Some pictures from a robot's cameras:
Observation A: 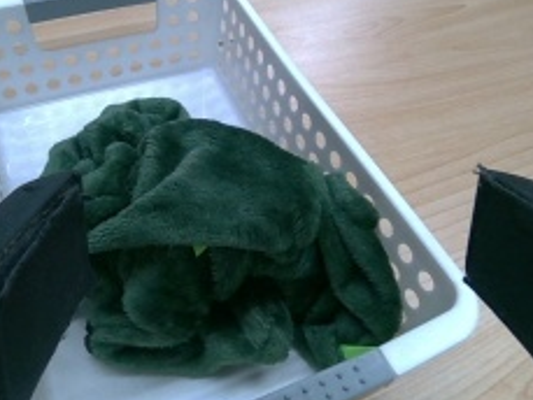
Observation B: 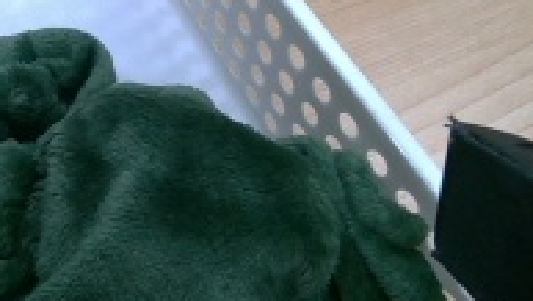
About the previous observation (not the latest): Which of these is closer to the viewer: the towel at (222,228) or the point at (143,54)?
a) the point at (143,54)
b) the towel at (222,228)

b

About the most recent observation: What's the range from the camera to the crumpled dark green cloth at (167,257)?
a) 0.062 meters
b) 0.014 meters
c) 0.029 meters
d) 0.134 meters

d

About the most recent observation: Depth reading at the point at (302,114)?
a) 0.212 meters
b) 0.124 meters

a

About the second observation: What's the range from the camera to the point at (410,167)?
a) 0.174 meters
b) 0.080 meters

a

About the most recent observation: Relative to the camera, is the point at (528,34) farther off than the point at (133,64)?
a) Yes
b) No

a

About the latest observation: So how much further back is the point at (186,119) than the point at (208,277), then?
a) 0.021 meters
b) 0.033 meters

a

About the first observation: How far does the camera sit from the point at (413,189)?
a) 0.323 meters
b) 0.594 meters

a

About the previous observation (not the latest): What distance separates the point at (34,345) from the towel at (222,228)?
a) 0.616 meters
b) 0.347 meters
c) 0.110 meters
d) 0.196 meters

c

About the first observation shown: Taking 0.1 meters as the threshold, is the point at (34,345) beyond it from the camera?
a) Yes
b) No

b

